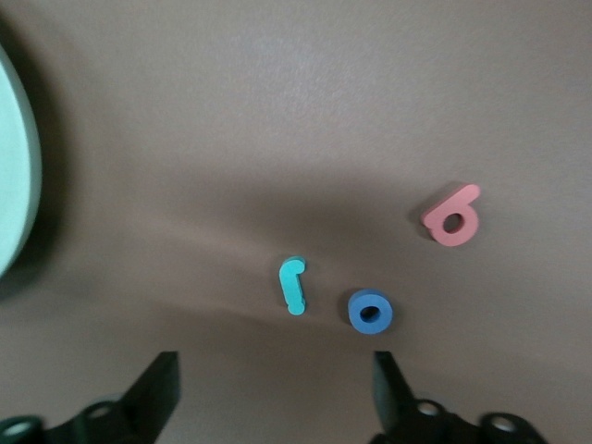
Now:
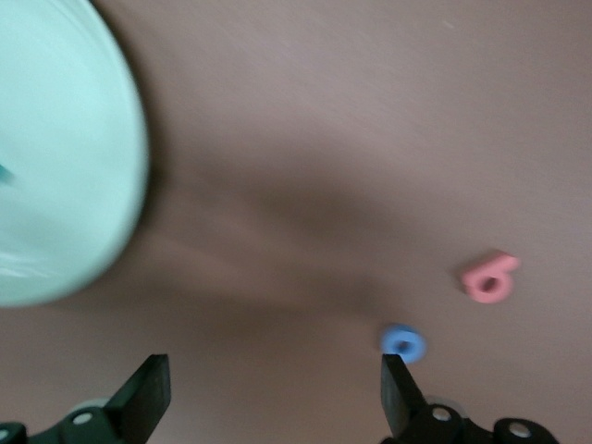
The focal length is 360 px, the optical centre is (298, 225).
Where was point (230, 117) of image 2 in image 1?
[132, 89]
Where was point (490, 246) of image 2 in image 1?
[446, 179]
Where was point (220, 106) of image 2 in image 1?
[120, 79]
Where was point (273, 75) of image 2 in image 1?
[165, 35]
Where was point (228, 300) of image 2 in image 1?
[172, 289]
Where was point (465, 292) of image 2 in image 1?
[429, 237]
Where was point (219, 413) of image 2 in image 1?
[191, 421]
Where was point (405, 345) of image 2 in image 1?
[376, 311]
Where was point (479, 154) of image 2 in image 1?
[406, 76]
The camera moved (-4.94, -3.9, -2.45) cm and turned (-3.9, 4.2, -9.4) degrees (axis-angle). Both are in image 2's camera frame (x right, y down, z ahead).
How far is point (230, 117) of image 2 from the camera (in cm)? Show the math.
Same point in image 1: (132, 89)
Lens distortion: small
Without the rotation = (132, 89) rotated by (3.9, -4.2, 9.4) degrees = (122, 25)
Disparity in x = 122 - 230 = -108 px
Pixels from centre = 122 - 298 = -176 px
Depth = (focal length * move right - pixels from centre * move ahead) / disparity = (360 * (-4.94) - (-176) * (-2.45)) / (-108) = (-1778.4 - 431.2) / (-108) = -2209.6 / (-108) = 20.5 cm
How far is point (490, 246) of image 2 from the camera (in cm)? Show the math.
Same point in image 1: (446, 179)
Lens distortion: small
Without the rotation = (446, 179) rotated by (3.9, -4.2, 9.4) degrees = (425, 178)
Disparity in y = 178 - 246 = -68 px
Pixels from centre = 178 - 225 = -47 px
Depth = (focal length * move down - pixels from centre * move ahead) / disparity = (360 * (-3.9) - (-47) * (-2.45)) / (-68) = (-1404 - 115.15) / (-68) = -1519.15 / (-68) = 22.3 cm
